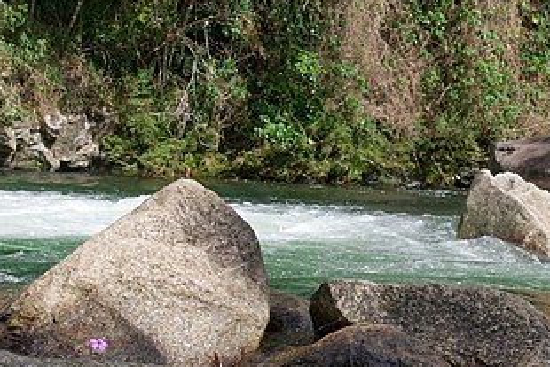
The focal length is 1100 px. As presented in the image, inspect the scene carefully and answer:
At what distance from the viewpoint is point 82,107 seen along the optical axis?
15567 mm

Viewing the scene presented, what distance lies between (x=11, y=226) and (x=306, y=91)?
7.23 m

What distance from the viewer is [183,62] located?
16222 millimetres

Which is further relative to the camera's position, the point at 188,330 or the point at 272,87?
the point at 272,87

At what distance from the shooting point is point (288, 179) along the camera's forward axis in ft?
49.0

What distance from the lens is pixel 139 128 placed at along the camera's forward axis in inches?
606

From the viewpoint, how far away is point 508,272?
7.81m

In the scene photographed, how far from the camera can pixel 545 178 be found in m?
13.3

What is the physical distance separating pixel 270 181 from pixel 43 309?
9805mm

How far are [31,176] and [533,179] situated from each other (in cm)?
621

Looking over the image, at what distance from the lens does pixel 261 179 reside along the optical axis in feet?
49.0

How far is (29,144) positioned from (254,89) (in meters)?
3.37

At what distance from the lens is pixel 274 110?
1571 centimetres

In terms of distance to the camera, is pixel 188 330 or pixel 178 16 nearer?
pixel 188 330

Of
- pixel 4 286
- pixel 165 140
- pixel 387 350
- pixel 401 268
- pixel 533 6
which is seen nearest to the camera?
pixel 387 350

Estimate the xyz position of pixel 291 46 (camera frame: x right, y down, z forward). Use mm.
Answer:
(252, -1983, 16088)

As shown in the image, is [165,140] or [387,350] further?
[165,140]

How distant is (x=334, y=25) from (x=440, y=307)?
1129cm

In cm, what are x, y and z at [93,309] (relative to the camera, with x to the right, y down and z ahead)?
(-81, 57, 498)

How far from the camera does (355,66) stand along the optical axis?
1607 centimetres

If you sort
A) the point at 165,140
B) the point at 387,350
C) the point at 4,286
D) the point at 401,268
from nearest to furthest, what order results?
the point at 387,350
the point at 4,286
the point at 401,268
the point at 165,140

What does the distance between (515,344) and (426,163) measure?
34.6ft

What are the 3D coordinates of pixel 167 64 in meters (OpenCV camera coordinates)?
(-1.55, -1.72, 16.17)
